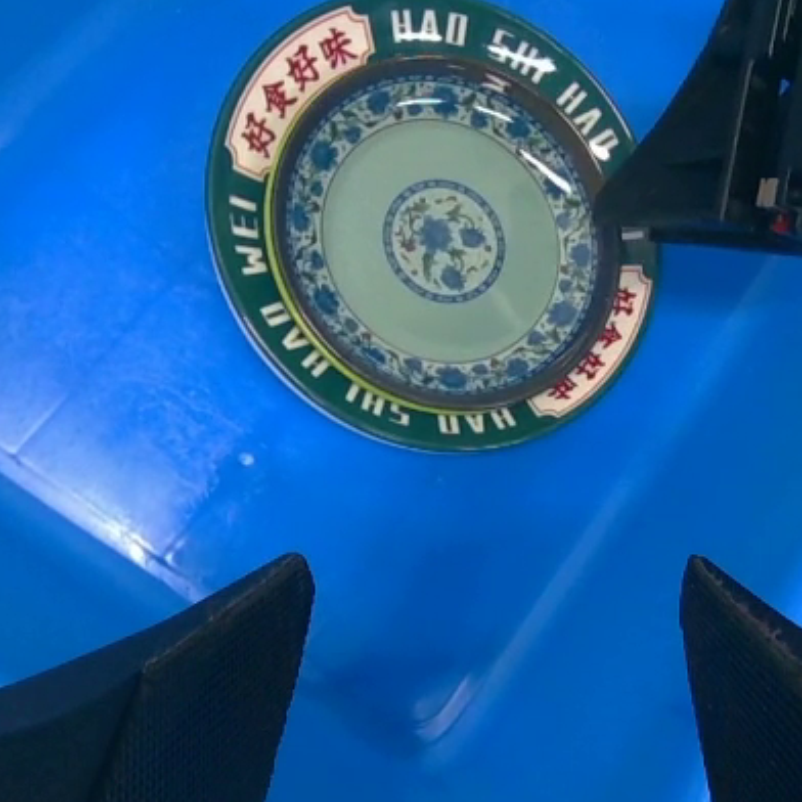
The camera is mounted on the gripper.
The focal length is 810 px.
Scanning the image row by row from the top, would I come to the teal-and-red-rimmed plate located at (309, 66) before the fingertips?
Yes.

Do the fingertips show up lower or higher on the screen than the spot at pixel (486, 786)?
Higher.

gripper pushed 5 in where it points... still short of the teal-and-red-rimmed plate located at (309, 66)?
Yes.

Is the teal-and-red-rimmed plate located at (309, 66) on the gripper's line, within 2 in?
No.

